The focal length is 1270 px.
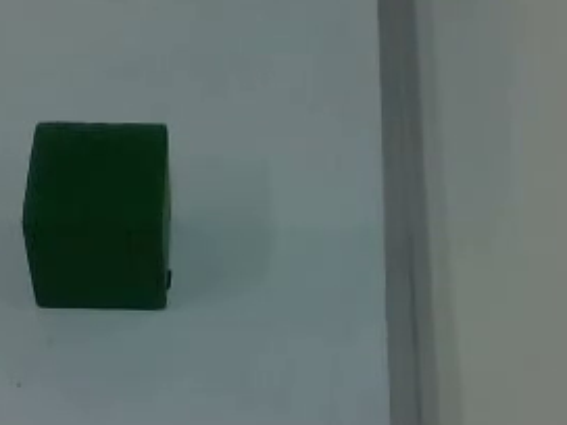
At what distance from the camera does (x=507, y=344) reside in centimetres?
46.1

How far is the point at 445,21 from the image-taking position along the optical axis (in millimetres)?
580

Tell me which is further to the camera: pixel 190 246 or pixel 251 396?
pixel 190 246

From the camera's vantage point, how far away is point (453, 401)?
44.4 cm

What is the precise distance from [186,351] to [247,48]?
6.49 inches

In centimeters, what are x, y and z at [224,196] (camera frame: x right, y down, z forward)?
(-2.3, -0.6, 50.3)

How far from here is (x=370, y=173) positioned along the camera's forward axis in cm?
51.3

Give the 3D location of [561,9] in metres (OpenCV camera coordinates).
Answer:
(0.124, -0.091, 0.586)

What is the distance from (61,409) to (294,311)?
9.3cm

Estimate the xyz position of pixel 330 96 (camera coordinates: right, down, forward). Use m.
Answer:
(0.020, -0.049, 0.542)

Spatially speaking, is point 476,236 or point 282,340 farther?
point 476,236

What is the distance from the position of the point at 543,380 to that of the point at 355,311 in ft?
0.228

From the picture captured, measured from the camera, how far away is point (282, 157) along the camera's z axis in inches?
20.40

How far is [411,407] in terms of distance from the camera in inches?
17.33

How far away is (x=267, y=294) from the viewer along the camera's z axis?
47.0 cm

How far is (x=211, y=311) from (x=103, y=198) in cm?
6.5

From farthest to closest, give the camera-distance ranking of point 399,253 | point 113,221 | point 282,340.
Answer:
point 399,253
point 282,340
point 113,221

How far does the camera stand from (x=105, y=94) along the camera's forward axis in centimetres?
54.1

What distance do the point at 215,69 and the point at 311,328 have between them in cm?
14.4

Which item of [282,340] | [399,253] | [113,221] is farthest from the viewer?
[399,253]

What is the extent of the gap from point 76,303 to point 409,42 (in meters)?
0.198

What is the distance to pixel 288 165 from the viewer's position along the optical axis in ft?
1.689

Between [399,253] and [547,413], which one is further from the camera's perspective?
[399,253]
